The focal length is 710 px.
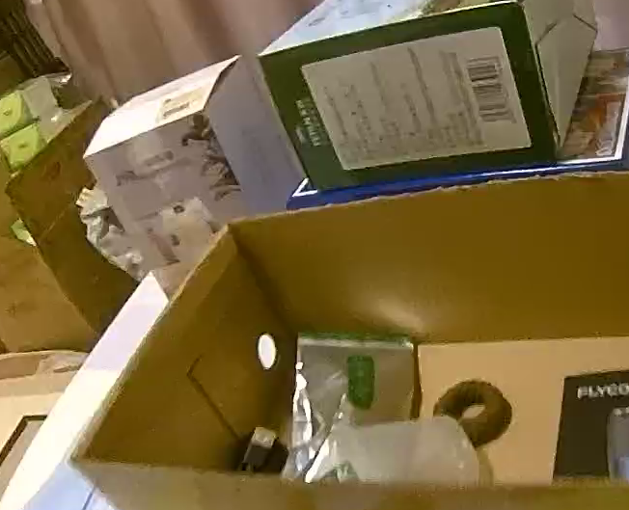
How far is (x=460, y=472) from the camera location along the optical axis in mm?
385

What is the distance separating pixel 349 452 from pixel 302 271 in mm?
150

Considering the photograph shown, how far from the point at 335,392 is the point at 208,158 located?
0.888ft

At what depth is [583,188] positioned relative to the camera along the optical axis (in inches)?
15.26

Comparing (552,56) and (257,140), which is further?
(257,140)

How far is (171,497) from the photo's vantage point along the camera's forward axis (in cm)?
34.8

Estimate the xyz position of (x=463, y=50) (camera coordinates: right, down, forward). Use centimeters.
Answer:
(9.2, -13.6, 45.6)

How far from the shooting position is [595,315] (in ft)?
1.443

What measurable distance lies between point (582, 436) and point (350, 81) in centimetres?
29.5

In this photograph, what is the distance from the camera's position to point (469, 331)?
19.32 inches

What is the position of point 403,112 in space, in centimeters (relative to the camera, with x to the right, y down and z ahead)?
(6.0, -10.2, 50.7)

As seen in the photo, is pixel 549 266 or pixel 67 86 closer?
pixel 549 266

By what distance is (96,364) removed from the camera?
2.293ft

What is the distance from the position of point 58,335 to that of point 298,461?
1079mm

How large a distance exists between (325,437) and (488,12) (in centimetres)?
28.3

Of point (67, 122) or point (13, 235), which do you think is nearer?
point (13, 235)

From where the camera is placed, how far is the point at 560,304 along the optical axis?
0.445 meters

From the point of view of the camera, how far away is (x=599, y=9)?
1336 millimetres

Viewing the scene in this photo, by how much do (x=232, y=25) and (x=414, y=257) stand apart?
1400mm

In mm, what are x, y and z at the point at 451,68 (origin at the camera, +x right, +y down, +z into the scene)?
(87, -126, 468)

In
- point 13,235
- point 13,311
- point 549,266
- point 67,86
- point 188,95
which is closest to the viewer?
point 549,266

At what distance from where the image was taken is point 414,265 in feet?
1.554

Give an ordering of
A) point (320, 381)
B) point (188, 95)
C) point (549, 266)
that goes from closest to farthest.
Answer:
point (549, 266)
point (320, 381)
point (188, 95)
